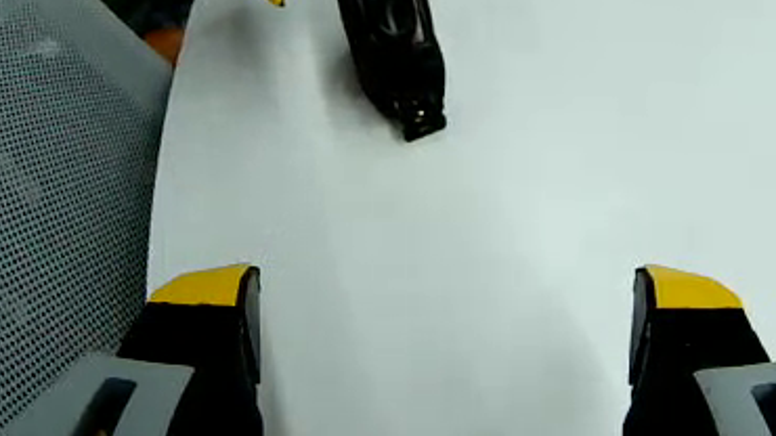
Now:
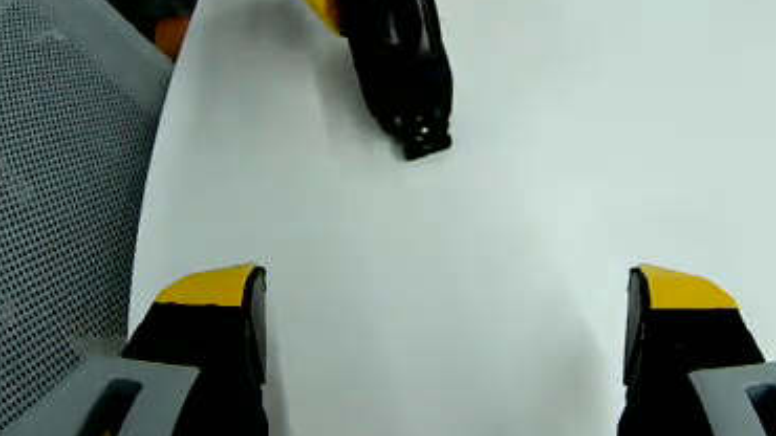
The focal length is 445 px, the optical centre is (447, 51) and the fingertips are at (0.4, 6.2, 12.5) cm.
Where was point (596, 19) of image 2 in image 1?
[574, 11]
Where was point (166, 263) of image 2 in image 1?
[174, 265]
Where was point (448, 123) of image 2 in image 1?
[443, 107]
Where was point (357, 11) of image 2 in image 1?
[355, 6]
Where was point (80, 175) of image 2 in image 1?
[89, 177]
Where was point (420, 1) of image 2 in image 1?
out of view
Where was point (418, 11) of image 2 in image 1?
[412, 4]
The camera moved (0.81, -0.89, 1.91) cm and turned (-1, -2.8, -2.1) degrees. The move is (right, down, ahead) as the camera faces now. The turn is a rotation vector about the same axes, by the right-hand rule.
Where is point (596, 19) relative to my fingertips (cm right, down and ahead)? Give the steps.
Same point in image 1: (574, 11)
Lens distortion: small
Corrected for the turn = (574, 11) rotated by (1, 2.8, 2.1) degrees = (600, 8)
Parallax in y = 8 − 19 = -11 px
Pixels from centre = 8 − 51 = -43 px
Depth = (focal length × move down − pixels from centre × move ahead) ÷ parallax = (445 × (-0.89) − (-43) × 1.91) ÷ (-11) = (-396.05 − (-82.13)) ÷ (-11) = -313.92 ÷ (-11) = 28.5 cm
Right of the camera ≈ 10.0 cm
Down from the camera ≈ -2.1 cm
From the fingertips = (right, down, depth) − fingertips = (10.0, -2.1, 28.5) − (0.4, 6.2, 12.5) = (9.6, -8.3, 16.0) cm
Would closing now pinch that exact spot? no
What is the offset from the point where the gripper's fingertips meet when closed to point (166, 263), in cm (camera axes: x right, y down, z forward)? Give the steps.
Same point in image 1: (174, 265)
Lens distortion: too large to triangulate
Depth by eye ≈ 16.7 cm
Right of the camera ≈ -13.7 cm
Down from the camera ≈ 10.3 cm
From the fingertips = (right, down, depth) − fingertips = (-13.7, 10.3, 16.7) − (0.4, 6.2, 12.5) = (-14.1, 4.1, 4.2) cm
Would closing now pinch that exact spot? no
